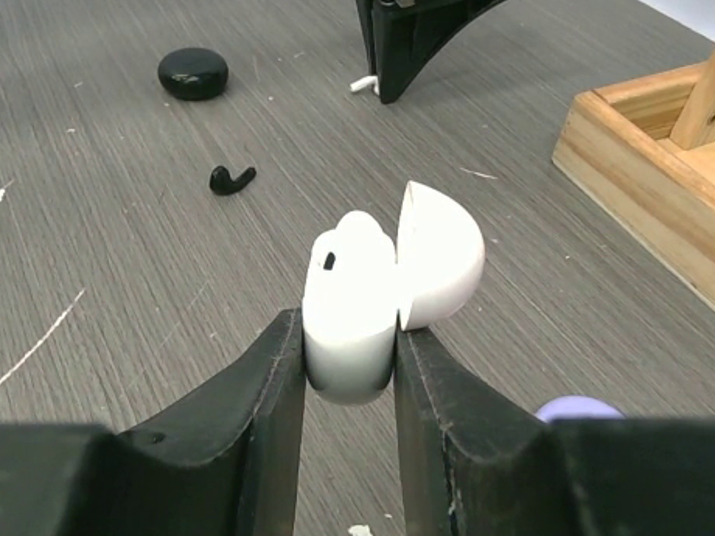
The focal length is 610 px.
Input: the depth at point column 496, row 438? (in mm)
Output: Roughly 74 mm
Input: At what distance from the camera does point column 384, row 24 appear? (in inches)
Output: Roughly 15 in
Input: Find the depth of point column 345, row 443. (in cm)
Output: Roughly 27 cm
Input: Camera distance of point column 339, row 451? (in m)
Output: Roughly 0.26 m
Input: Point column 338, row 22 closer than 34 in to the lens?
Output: Yes
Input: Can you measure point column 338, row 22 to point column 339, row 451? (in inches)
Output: Roughly 15 in
